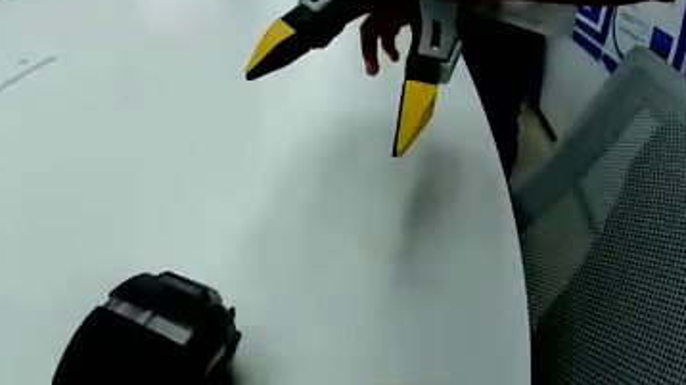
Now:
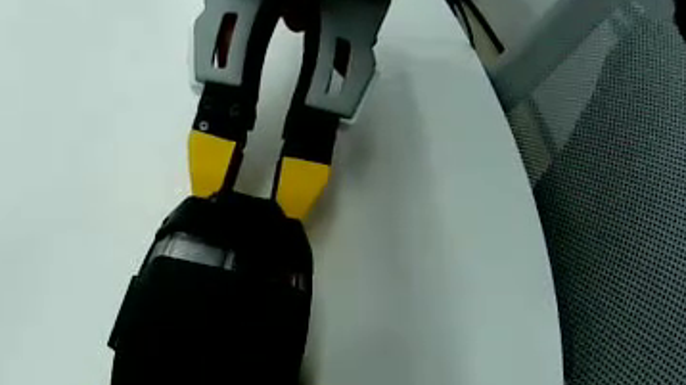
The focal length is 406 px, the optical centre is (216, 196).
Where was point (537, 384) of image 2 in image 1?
out of view
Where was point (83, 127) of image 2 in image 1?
[121, 204]
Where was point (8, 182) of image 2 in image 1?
[50, 237]
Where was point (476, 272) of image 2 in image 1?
[444, 380]
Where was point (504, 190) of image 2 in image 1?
[497, 305]
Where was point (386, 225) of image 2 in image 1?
[362, 326]
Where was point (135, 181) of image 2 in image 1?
[151, 256]
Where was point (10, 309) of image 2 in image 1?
[26, 334]
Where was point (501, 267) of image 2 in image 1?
[473, 377]
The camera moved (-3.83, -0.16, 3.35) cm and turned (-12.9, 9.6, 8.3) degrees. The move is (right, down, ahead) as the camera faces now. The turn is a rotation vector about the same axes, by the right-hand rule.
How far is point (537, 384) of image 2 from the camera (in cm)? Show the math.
Same point in image 1: out of view, so can't triangulate
Depth by eye: about 14.7 cm
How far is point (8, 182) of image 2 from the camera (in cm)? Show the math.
Same point in image 1: (50, 237)
Lens distortion: too large to triangulate
Depth by eye: about 21.0 cm
